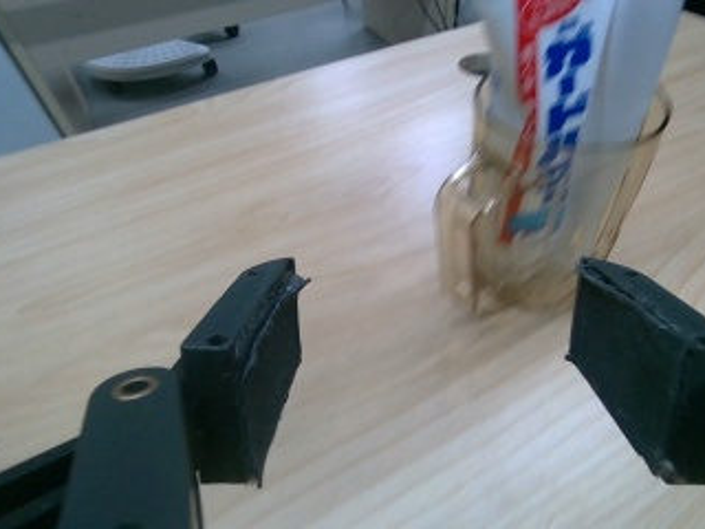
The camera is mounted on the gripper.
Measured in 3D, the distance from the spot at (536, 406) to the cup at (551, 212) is 87 mm.
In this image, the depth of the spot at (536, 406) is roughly 205 mm.
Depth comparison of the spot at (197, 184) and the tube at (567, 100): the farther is the spot at (197, 184).
